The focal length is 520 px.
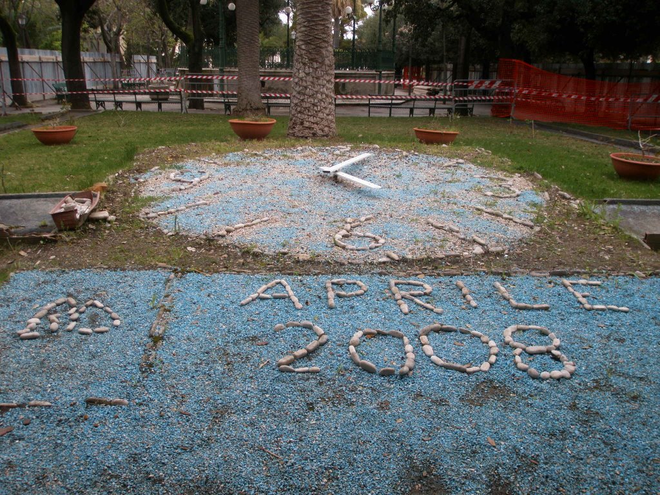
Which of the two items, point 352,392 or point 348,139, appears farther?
point 348,139

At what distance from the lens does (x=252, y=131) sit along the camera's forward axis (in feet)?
36.4

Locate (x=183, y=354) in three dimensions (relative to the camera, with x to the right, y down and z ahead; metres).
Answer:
(-1.00, 0.73, 3.54)

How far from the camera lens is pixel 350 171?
8.48 meters

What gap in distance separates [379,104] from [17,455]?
2190cm

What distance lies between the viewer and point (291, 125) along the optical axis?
12.1m

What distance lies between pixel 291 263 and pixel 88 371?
2.27 m

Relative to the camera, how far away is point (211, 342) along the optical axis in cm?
370

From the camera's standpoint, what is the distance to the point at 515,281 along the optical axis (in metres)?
4.81

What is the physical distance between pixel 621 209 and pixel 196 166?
21.0 ft

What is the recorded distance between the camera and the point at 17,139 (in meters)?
11.9

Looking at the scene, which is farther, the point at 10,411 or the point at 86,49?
the point at 86,49

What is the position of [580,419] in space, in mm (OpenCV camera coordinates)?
(1436, 989, 2982)

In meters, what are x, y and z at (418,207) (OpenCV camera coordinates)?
(1.15, -0.52, 6.78)

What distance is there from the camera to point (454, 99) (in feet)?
64.5

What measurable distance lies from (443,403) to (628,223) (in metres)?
4.75

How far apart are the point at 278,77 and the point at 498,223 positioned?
21.9 meters

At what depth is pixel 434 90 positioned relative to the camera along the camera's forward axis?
32.8m

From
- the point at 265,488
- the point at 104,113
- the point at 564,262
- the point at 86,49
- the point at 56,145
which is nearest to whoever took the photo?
the point at 265,488

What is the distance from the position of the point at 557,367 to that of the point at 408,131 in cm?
1213

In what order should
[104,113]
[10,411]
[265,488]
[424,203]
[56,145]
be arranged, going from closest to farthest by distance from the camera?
[265,488] < [10,411] < [424,203] < [56,145] < [104,113]

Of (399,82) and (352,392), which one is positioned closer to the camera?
(352,392)

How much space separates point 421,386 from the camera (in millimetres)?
3270
